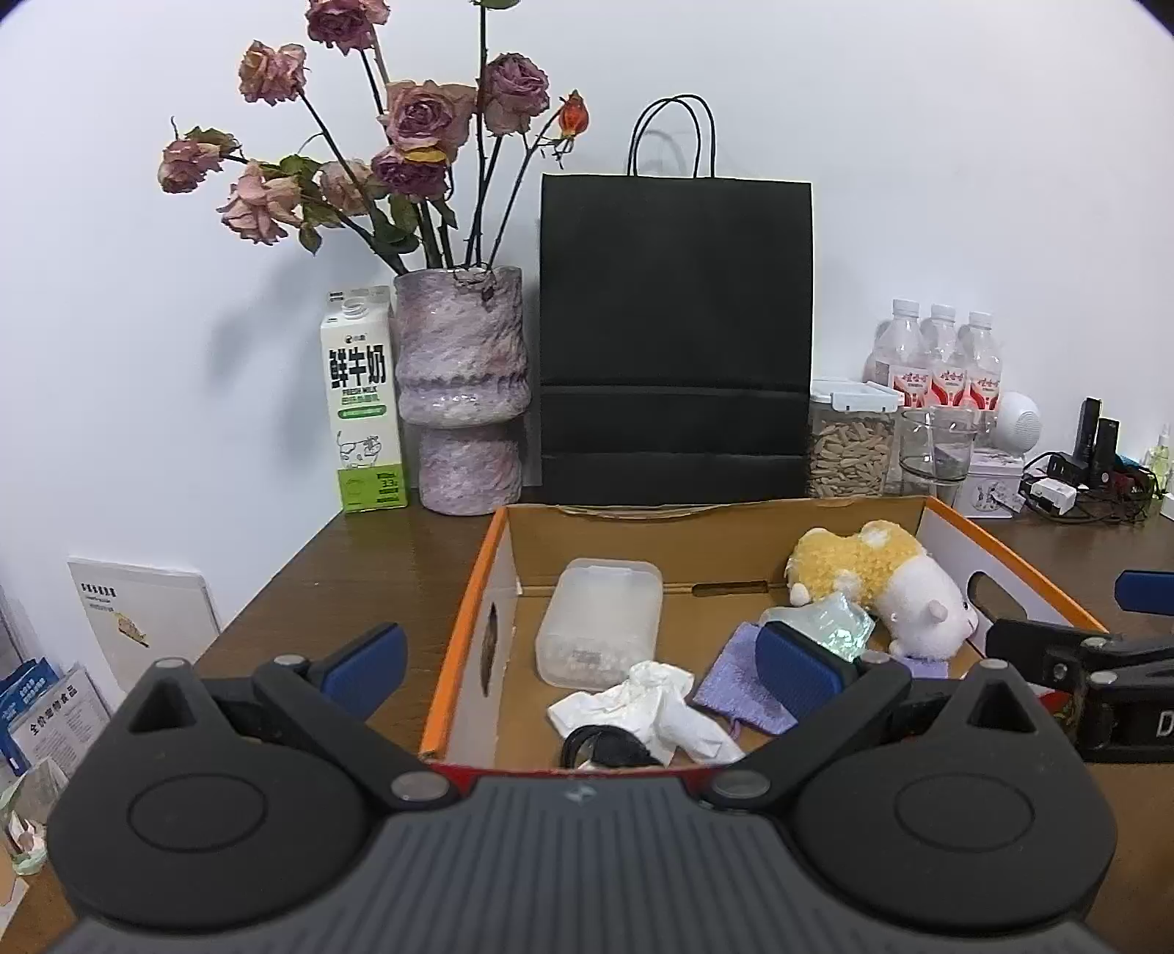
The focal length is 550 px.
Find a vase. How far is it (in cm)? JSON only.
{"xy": [458, 323], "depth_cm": 47.0}
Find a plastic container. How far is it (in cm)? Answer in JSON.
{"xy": [601, 621], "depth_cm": 30.0}
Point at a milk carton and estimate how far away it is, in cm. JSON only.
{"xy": [356, 336], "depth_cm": 50.3}
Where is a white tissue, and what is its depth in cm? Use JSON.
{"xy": [646, 704], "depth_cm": 25.7}
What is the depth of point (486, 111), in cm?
36.4
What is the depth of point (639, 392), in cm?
50.0
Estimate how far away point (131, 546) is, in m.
0.72
